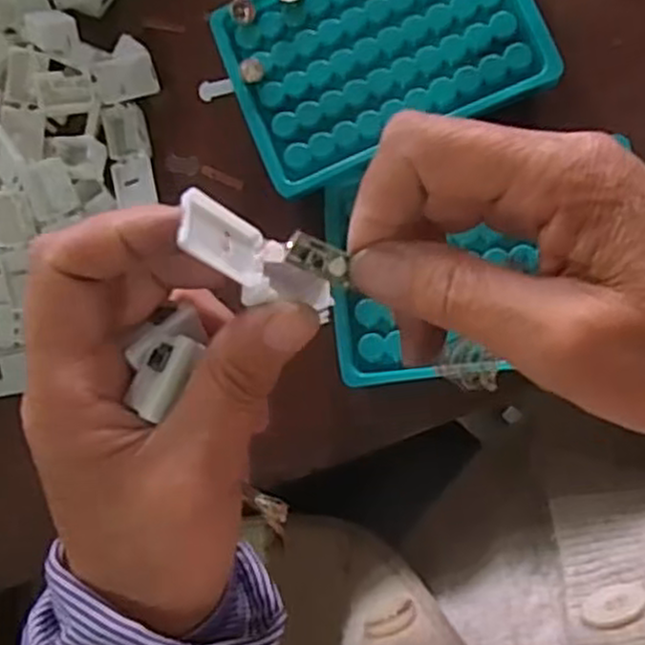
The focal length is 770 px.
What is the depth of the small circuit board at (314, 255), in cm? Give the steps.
Edges: (286, 243), (349, 272)
Physical span ≈ 2.0 cm
Span in the image = sqrt((349 - 286)^2 + (272 - 243)^2) = 69 px
Distance from the camera = focal length * physical span / span in the image = 770 * 2.0 / 69 = 22.3 cm
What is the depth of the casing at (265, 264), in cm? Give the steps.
Edges: (180, 219), (329, 315)
Physical span ≈ 5.1 cm
Span in the image = sqrt((329 - 180)^2 + (315 - 219)^2) = 177 px
Distance from the camera = focal length * physical span / span in the image = 770 * 5.1 / 177 = 22.2 cm
